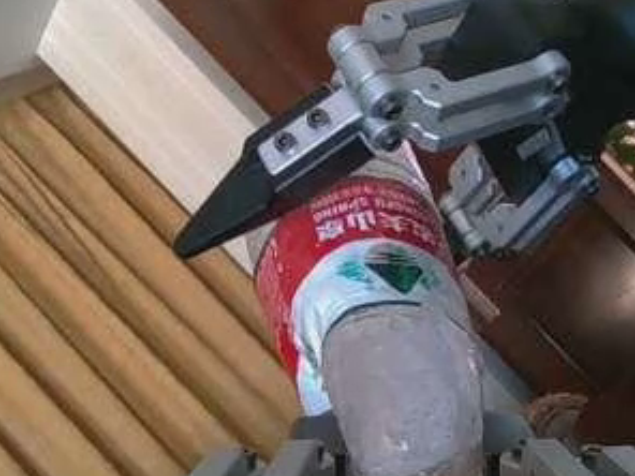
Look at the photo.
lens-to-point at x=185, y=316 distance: 288 cm
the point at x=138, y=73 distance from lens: 243 cm
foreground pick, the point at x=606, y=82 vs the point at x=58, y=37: The point at x=606, y=82
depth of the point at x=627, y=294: 239 cm
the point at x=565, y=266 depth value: 233 cm
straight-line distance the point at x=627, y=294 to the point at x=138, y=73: 154 cm
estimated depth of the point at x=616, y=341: 228 cm
